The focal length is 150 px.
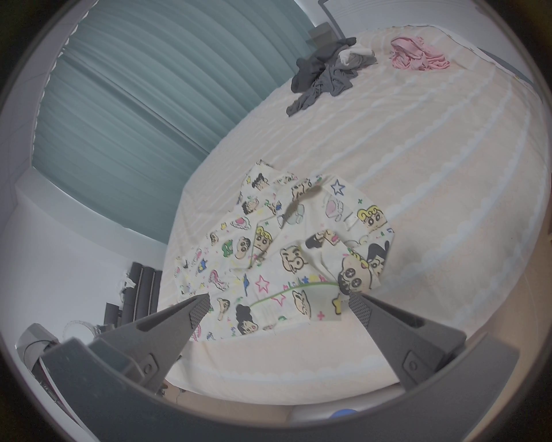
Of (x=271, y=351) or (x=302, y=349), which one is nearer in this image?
(x=302, y=349)

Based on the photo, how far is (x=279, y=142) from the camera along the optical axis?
1.458 feet

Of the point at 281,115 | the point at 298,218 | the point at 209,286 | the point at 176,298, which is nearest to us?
the point at 298,218

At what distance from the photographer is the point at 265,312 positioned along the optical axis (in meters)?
0.20

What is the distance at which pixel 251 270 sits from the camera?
0.24 metres

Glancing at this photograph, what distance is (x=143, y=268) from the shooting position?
5.341 feet

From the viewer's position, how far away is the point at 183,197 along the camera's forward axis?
1.10 m

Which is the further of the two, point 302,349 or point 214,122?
point 214,122

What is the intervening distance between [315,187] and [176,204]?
2081mm

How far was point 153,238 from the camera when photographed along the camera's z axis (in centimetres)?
205.5

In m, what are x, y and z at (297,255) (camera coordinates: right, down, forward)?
(0.030, 0.047, 0.199)

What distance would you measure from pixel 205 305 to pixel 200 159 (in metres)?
1.73

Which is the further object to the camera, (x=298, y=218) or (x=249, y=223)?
(x=249, y=223)

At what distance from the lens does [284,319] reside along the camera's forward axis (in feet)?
0.61

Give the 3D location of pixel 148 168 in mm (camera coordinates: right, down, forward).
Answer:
(-1440, -598, 1310)

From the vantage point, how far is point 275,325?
0.19m

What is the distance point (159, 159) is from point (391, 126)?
1.91 meters

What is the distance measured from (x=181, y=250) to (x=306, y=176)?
2.004 ft

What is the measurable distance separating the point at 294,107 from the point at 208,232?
556mm

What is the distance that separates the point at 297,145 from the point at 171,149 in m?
1.56

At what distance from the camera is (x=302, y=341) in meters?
0.17

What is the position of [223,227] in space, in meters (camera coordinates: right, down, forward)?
(-0.147, 0.019, 0.405)

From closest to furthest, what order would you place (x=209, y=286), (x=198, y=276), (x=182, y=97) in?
(x=209, y=286) < (x=198, y=276) < (x=182, y=97)
